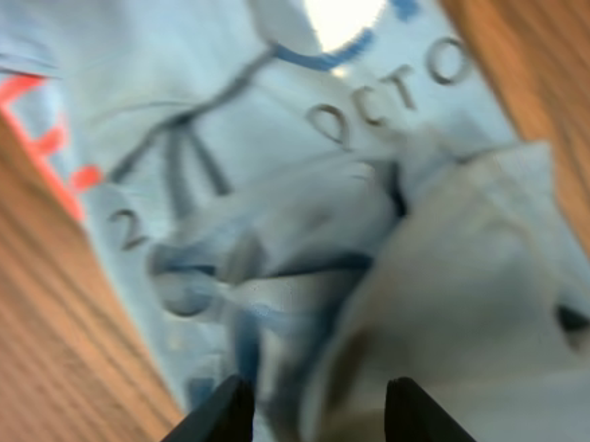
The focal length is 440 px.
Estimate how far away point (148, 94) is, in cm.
13.6
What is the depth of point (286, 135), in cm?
14.5
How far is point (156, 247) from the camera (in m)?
0.136
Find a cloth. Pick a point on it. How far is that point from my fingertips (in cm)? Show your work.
Where the fingertips would meet: pixel (316, 400), depth ≈ 9.5 cm
Cloth: pixel (299, 179), depth ≈ 13.9 cm
Forward = object depth − fingertip depth = 13.9 − 9.5 = 4.4 cm
Right of the fingertips ≈ -0.6 cm
Down from the fingertips ≈ -5.4 cm
Total distance = √(forward² + right² + down²) = √(4.4² + (-0.6)² + (-5.4)²) = 7.0 cm
